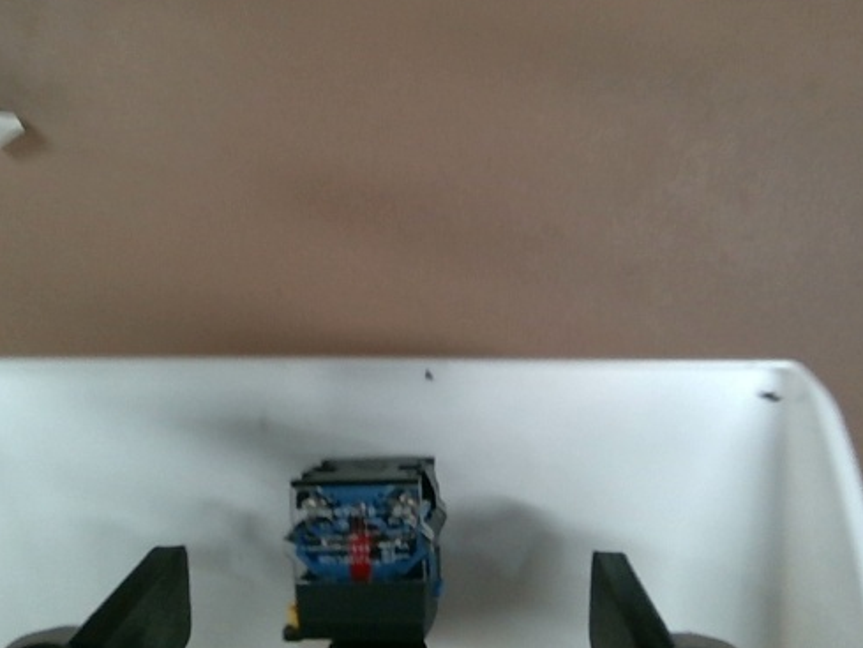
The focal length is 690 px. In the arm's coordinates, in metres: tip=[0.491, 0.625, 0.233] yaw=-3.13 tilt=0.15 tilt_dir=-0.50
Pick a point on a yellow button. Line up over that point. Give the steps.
Yellow button: at (367, 534)
Spot straight below the gripper: (408, 536)
Error right in the picture ≈ -0.011 m
Error up in the picture ≈ 0.000 m
Picture right, in the arm's axes = (cos(yaw), sin(yaw)) = (cos(-3.13), sin(-3.13)) = (-1.000, -0.012)
Picture up, in the arm's axes = (-sin(yaw), cos(yaw)) = (0.012, -1.000)
Move = error right × picture right + error up × picture up = -0.011 × (-1.000, -0.012) + 0.000 × (0.012, -1.000) = (0.011, 0.000) m
New position = tip + move = (0.491, 0.625) + (0.011, 0.000) = (0.502, 0.625) m
Distance to move = √(0.011² + 0.000²) = 0.011 m
Already lined up (within 0.02 m)? 0.011 < 0.02, so yes
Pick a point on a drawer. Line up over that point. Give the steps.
Drawer: at (85, 454)
Spot straight below the gripper: (408, 536)
Error right in the picture ≈ -0.117 m
Error up in the picture ≈ 0.011 m
Picture right, in the arm's axes = (cos(yaw), sin(yaw)) = (cos(-3.13), sin(-3.13)) = (-1.000, -0.012)
Picture up, in the arm's axes = (-sin(yaw), cos(yaw)) = (0.012, -1.000)
Move = error right × picture right + error up × picture up = -0.117 × (-1.000, -0.012) + 0.011 × (0.012, -1.000) = (0.117, -0.010) m
New position = tip + move = (0.491, 0.625) + (0.117, -0.010) = (0.608, 0.615) m
Distance to move = √(0.117² + (-0.010)²) = 0.117 m
Already lined up (within 0.02 m)? 0.117 ≥ 0.02, so no
